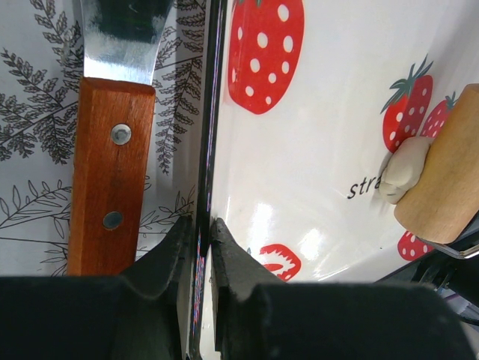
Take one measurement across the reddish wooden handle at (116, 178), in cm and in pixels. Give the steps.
Physical size ≈ 2.3 cm
Endpoints: (73, 175), (144, 181)
Size in the image = √((144 − 73)² + (181 − 175)²) = 71 px
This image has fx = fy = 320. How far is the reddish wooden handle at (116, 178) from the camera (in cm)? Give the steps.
Depth = focal length × physical size / size in the image = 320 × 2.3 / 71 = 10.4 cm
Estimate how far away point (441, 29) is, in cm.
17.7
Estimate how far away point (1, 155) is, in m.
0.10
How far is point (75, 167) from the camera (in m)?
0.10
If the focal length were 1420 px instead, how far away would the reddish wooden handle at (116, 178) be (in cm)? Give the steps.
Depth = focal length × physical size / size in the image = 1420 × 2.3 / 71 = 46.0 cm
